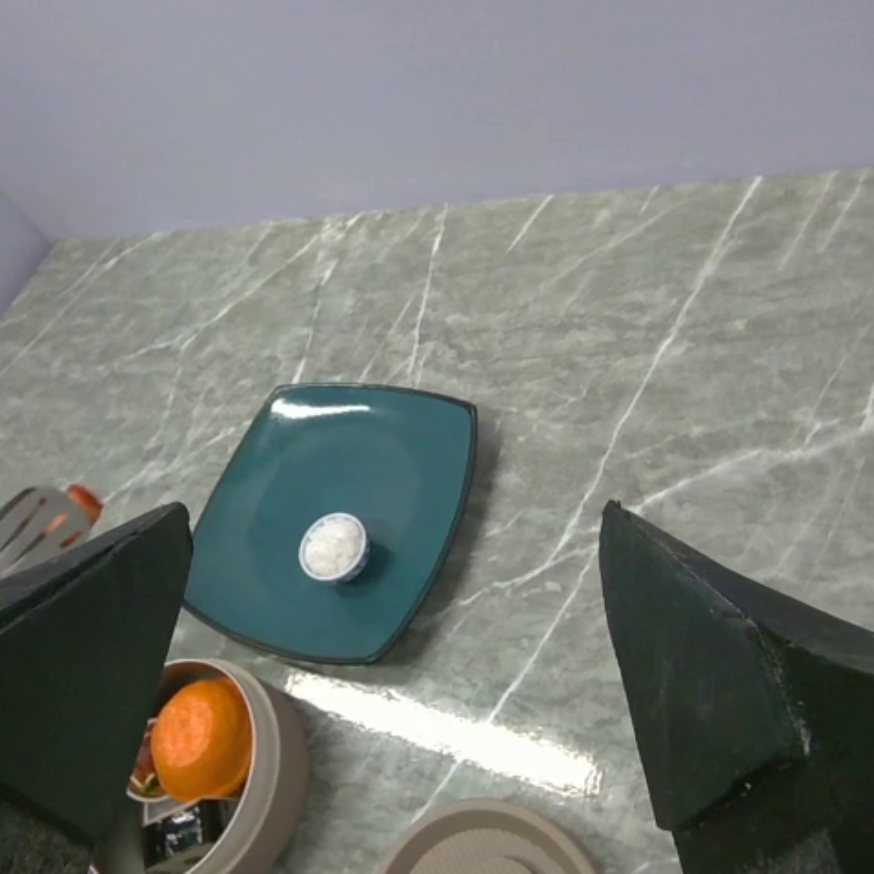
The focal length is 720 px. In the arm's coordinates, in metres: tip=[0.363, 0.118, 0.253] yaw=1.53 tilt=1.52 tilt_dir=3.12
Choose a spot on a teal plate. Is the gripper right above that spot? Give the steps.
Teal plate: pixel (379, 454)
Going straight down, the gripper lands at: (616, 763)
Error right in the image: about -0.119 m
Error up in the image: about 0.193 m
Image right, in the arm's axes = (cos(yaw), sin(yaw)) = (cos(1.53), sin(1.53)) = (0.041, 0.999)
Image up, in the arm's axes = (-sin(yaw), cos(yaw)) = (-0.999, 0.041)
Move = error right * image right + error up * image up = -0.119 * (0.041, 0.999) + 0.193 * (-0.999, 0.041) = (-0.198, -0.111) m
New position = tip + move = (0.363, 0.118) + (-0.198, -0.111) = (0.165, 0.007) m
Distance to move = sqrt((-0.198)^2 + (-0.111)^2) = 0.227 m
Lined up (within 0.02 m)? 0.227 >= 0.02, so no
